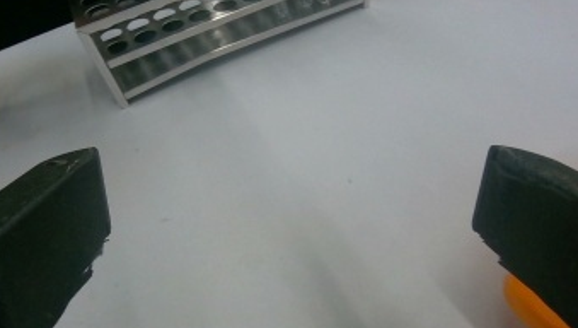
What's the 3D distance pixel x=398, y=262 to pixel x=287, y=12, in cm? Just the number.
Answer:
23.4
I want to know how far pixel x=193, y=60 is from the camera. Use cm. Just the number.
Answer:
30.2
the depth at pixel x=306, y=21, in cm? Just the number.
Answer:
33.0
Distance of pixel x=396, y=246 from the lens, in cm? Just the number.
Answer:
19.3
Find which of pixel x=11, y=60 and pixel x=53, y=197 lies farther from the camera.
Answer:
pixel x=11, y=60
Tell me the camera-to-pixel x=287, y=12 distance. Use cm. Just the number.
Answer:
32.5
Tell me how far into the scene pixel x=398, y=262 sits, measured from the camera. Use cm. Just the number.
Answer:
18.7
